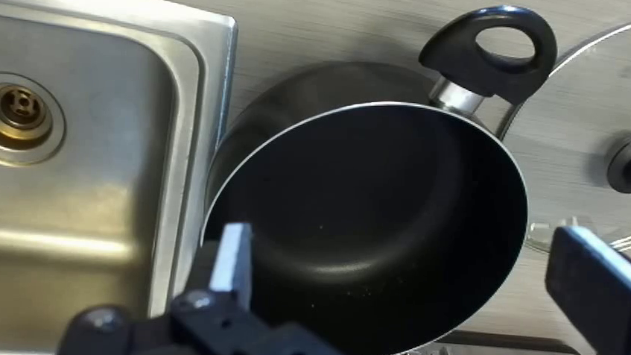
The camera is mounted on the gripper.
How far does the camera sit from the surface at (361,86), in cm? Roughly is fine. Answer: The depth is 37 cm.
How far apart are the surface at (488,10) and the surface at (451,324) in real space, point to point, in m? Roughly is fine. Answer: approx 0.27 m
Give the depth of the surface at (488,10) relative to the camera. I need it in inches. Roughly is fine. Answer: It's roughly 13 in from the lens.
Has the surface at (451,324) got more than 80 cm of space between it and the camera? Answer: No.
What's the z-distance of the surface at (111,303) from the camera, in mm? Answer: Roughly 664 mm.
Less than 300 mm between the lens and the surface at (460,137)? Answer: No.
